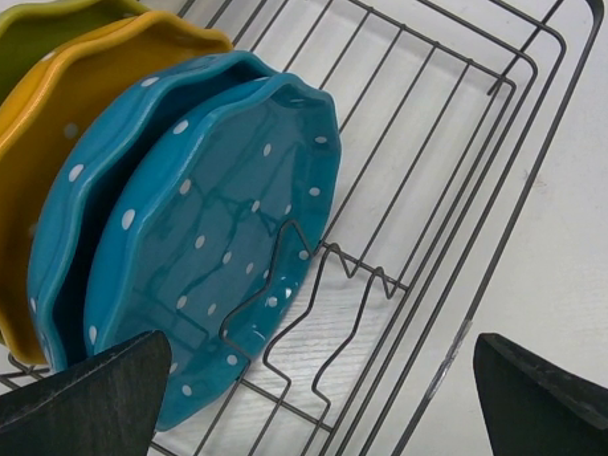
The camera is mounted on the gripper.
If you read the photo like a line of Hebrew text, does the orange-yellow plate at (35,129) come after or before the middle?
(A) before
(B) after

B

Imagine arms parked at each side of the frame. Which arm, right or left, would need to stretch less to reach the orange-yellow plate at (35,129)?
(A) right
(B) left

B

